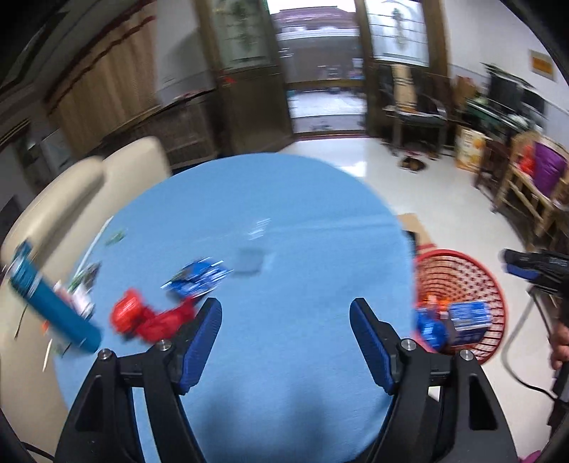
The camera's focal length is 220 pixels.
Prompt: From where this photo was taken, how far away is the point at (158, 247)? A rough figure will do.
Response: The camera is 17 in from the point at (158, 247).

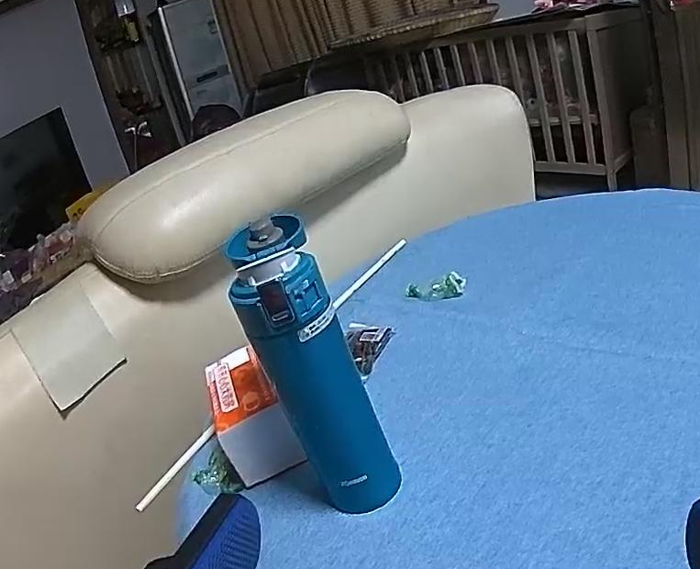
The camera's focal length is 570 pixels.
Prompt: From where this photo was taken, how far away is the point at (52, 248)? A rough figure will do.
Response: The camera is 112 in from the point at (52, 248).

